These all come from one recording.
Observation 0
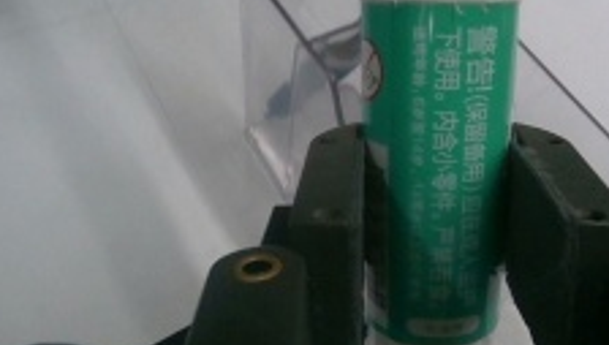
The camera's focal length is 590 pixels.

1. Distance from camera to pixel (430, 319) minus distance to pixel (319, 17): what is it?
-13.9 cm.
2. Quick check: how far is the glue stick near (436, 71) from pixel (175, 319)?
17.5 cm.
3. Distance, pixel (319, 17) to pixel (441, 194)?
15.9 cm.
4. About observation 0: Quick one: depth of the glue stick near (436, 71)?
8.2 cm.
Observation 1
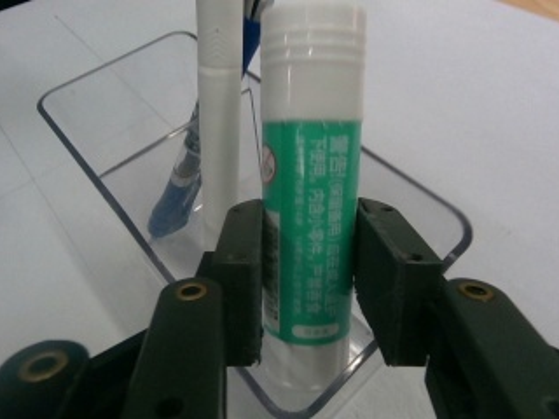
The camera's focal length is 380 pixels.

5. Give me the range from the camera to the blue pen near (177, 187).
16.8 cm.
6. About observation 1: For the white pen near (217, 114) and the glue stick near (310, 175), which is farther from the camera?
The white pen.
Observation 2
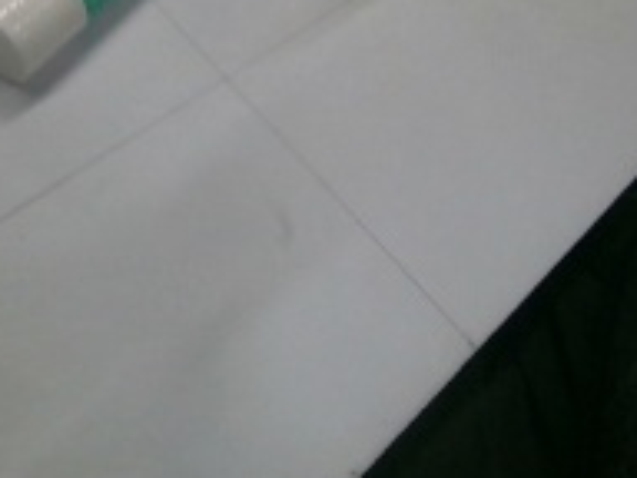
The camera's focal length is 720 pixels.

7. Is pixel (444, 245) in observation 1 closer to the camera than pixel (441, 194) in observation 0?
No.
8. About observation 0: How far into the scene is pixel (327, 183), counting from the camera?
8.5 cm.
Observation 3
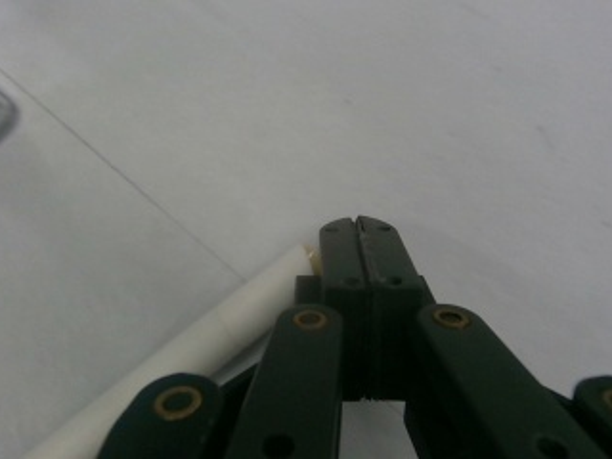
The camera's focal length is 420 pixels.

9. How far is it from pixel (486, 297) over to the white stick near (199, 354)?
7.4 cm.
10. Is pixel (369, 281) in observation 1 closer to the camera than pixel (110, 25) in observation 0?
Yes.
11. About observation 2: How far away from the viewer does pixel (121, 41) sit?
21.1 cm.
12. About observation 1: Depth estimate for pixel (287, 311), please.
9.6 cm.
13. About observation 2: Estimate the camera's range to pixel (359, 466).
18.5 cm.
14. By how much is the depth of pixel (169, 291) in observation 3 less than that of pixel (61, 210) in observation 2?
6.9 cm.
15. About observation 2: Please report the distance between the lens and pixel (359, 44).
23.8 cm.
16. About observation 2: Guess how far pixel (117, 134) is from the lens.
19.9 cm.
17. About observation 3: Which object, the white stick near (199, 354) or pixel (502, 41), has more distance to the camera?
Pixel (502, 41).
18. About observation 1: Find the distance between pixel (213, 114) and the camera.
10.9 cm.
